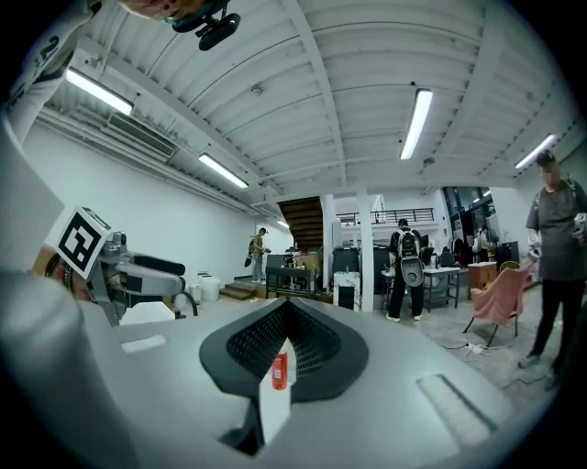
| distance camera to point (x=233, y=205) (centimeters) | 389 |
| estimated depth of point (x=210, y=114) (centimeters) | 136 |
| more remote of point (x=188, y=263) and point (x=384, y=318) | point (x=188, y=263) |
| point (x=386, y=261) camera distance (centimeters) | 264 |
